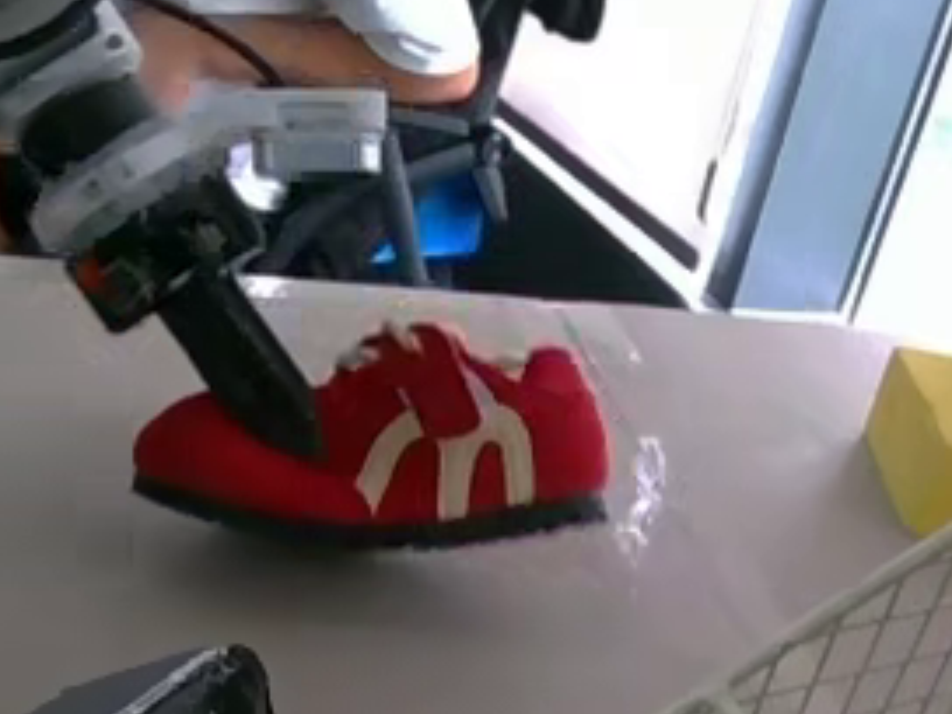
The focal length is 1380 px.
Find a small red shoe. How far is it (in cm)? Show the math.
Position in the image: (449, 446)
Opposite edges: (137, 445), (602, 427)
Size in pixels = sqrt((602 - 137)**2 + (445 - 427)**2) = 465 px
Real size ~ 15.6 cm
Distance from the camera = focal length * real size / size in pixels = 1380 * 15.6 / 465 = 46.3 cm
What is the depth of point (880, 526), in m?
0.601
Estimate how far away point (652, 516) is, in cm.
57.3
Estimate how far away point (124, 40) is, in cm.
43.5
